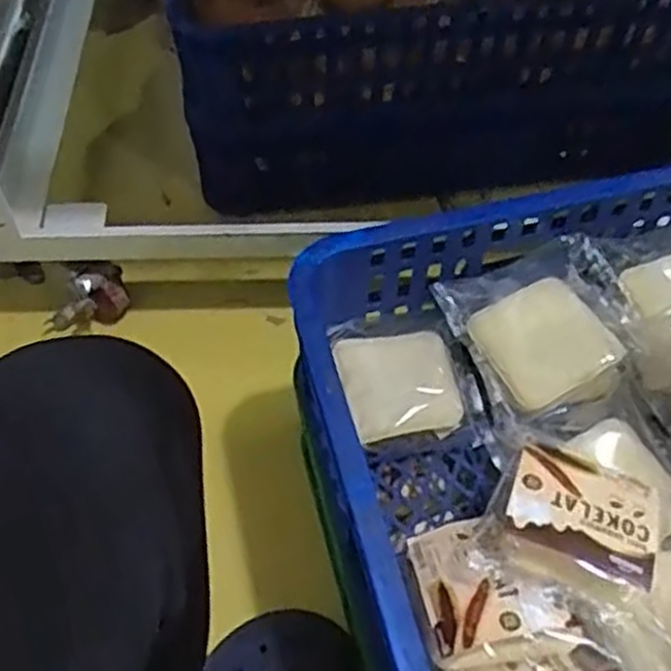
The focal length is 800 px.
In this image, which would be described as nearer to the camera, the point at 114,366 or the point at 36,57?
the point at 114,366

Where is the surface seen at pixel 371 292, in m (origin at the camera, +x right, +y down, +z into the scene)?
(0.028, -0.035, 0.636)

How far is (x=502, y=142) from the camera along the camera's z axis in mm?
942

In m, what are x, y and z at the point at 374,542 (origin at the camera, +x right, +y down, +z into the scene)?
(0.022, 0.117, 0.478)

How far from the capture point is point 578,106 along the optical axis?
0.900 meters

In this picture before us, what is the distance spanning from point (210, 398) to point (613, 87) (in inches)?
21.77

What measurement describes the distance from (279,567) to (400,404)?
26.8cm

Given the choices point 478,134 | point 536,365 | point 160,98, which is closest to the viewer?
point 536,365

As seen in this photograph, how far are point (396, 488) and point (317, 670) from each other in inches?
5.98

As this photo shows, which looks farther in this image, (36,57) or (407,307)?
(36,57)

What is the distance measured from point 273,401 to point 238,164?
0.867ft

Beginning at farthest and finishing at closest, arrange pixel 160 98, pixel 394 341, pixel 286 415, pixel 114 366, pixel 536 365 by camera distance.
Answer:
pixel 160 98 > pixel 286 415 > pixel 394 341 > pixel 536 365 > pixel 114 366

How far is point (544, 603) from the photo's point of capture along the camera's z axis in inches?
20.56

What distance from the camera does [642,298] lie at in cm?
65.9

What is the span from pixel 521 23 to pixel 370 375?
1.268ft

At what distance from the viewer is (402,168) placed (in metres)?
0.953

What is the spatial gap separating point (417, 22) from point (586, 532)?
0.480 m

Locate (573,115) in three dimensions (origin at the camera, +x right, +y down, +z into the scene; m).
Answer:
(0.272, -0.252, 0.914)

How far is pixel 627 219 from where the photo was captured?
0.647 metres

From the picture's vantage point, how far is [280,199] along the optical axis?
94.1 centimetres

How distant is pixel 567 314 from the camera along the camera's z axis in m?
0.640

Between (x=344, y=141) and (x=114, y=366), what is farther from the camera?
(x=344, y=141)

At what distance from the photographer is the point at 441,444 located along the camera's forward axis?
0.649 m
